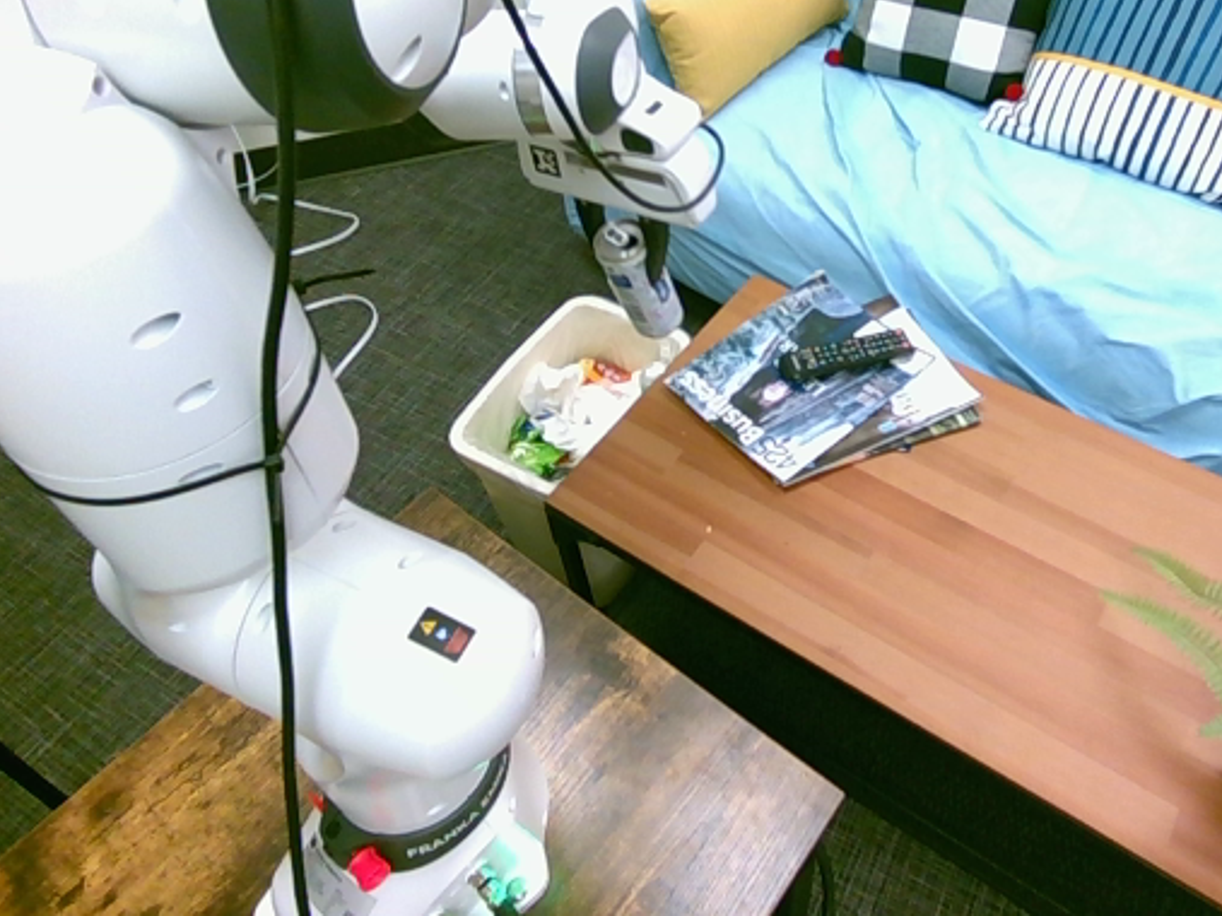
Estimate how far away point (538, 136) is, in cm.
70.6
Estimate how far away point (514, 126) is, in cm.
69.4
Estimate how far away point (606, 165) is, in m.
0.85
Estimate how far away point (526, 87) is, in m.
0.67
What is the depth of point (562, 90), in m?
0.67
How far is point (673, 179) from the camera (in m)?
0.81
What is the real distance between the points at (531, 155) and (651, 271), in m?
0.16
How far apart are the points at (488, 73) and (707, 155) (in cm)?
21.9
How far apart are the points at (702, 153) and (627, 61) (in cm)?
13.6
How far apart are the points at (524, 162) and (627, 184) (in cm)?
11.9
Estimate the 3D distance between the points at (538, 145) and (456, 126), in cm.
18.2
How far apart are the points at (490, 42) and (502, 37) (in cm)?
0.9
